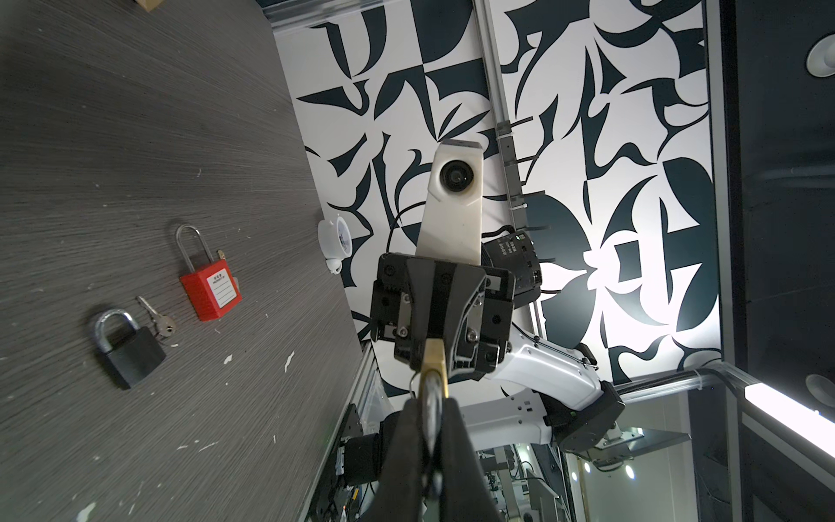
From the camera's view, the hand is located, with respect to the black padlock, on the right.
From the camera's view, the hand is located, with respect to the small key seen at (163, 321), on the right.
